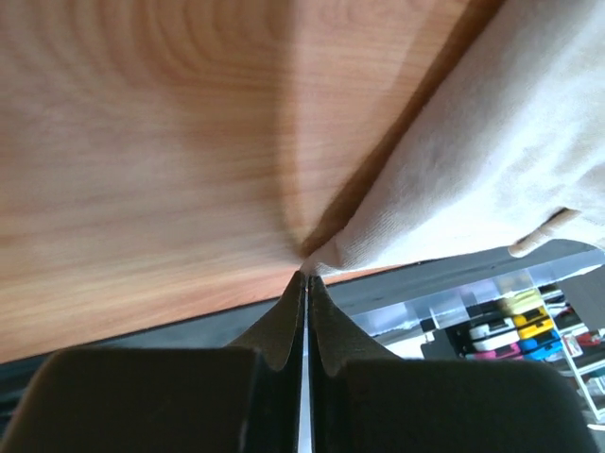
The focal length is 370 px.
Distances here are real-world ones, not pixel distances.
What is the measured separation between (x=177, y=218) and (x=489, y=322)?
3.779 metres

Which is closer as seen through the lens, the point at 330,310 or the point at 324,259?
the point at 330,310

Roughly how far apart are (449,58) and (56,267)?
10.4 cm

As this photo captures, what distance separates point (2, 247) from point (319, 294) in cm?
8.1

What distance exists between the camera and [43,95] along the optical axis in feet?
0.158

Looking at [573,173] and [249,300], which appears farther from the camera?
[249,300]

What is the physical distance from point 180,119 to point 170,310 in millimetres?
129

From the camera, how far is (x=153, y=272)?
118 mm

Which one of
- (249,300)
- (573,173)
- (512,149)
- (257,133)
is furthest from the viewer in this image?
(249,300)

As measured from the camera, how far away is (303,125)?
0.229ft

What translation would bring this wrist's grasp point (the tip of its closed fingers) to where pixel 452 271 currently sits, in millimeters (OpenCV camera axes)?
(105, 10, 118)

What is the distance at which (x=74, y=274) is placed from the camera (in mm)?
102

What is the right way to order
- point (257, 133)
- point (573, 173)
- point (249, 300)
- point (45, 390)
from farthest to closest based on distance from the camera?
point (249, 300) > point (573, 173) > point (257, 133) > point (45, 390)

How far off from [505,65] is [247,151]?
0.049 metres

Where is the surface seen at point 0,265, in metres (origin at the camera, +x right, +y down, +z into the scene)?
(-0.074, 0.009, 0.087)

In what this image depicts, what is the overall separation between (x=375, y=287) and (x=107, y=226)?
188mm

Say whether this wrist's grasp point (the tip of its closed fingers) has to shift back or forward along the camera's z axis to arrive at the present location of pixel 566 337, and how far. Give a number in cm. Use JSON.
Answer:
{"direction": "forward", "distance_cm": 324.4}

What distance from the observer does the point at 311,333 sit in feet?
0.295

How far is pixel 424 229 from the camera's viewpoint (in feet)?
0.390

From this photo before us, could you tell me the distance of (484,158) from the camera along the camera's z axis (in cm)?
8.5

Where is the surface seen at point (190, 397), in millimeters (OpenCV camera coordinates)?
(-10, 14, 31)

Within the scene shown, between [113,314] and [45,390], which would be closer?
[45,390]

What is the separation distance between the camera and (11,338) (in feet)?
0.462

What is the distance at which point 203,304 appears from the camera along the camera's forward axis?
0.173m

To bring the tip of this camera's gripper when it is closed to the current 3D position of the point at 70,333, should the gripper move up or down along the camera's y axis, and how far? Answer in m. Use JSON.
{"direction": "down", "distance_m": 0.024}

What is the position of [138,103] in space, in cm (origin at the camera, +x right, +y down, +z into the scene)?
(-2.5, -1.9, 5.4)

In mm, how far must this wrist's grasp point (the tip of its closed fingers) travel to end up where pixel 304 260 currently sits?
8
